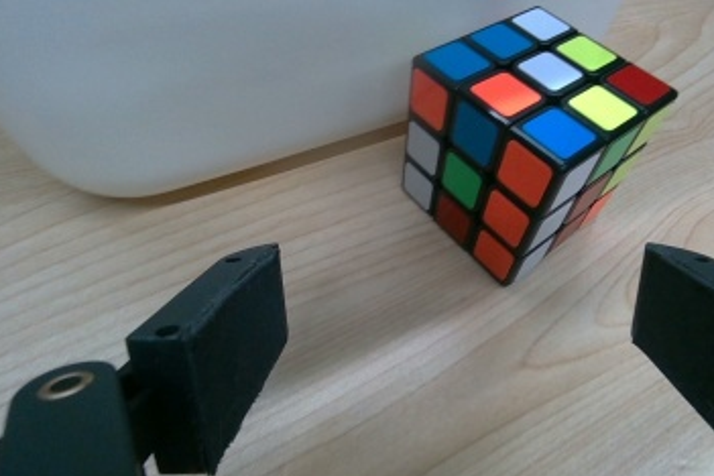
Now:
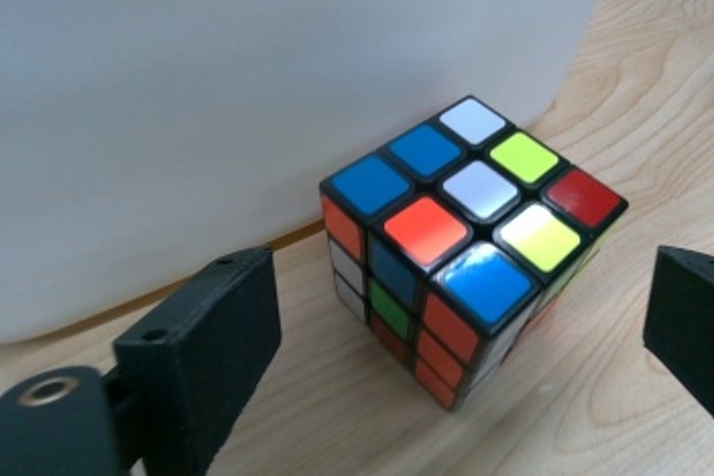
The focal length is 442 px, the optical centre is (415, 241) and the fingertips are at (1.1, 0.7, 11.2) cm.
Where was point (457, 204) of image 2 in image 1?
[530, 79]
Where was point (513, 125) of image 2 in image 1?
[576, 30]
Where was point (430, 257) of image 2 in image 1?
[510, 112]
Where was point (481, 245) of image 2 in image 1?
[551, 109]
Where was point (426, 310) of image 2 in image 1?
[502, 161]
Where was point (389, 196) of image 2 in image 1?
[473, 69]
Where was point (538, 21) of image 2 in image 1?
out of view
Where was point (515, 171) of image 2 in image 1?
[579, 62]
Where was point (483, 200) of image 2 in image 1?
[552, 79]
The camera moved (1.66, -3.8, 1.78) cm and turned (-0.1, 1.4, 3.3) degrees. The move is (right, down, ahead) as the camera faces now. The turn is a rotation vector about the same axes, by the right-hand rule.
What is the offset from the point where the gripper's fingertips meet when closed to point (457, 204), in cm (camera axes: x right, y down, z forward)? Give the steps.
Same point in image 1: (530, 79)
Lens distortion: small
Corrected for the turn = (530, 79) rotated by (0.1, -1.4, -3.3) degrees = (509, 73)
Disparity in y = 73 - 204 = -131 px
Pixels from centre = 73 - 241 = -168 px
Depth = (focal length · move down - pixels from centre · move ahead) / disparity = (442 · (-3.8) - (-168) · 1.78) / (-131) = (-1679.6 - (-299.04)) / (-131) = -1380.56 / (-131) = 10.5 cm
Right of the camera = (x - centre x) · depth / focal length = (457 - 415) · 10.5 / 442 = 1.0 cm
Down from the camera = (y - centre y) · depth / focal length = (204 - 241) · 10.5 / 442 = -0.9 cm
From the fingertips = (right, down, depth) - fingertips = (1.0, -0.9, 10.5) - (1.1, 0.7, 11.2) = (-0.1, -1.6, -0.7) cm
Between the fingers? maybe
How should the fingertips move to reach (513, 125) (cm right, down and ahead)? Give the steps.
Same point in image 1: (576, 30)
Lens distortion: small
Corrected for the turn = (576, 30) rotated by (0.1, -1.4, -3.3) degrees = (552, 22)
Disparity in y = 22 - 125 = -103 px
Pixels from centre = 22 - 241 = -219 px
Depth = (focal length · move down - pixels from centre · move ahead) / disparity = (442 · (-3.8) - (-219) · 1.78) / (-103) = (-1679.6 - (-389.82)) / (-103) = -1289.78 / (-103) = 12.5 cm
Right of the camera = (x - centre x) · depth / focal length = (513 - 415) · 12.5 / 442 = 2.8 cm
Down from the camera = (y - centre y) · depth / focal length = (125 - 241) · 12.5 / 442 = -3.3 cm
From the fingertips = (right, down, depth) - fingertips = (2.8, -3.3, 12.5) - (1.1, 0.7, 11.2) = (1.7, -4.0, 1.3) cm
Between the fingers? no
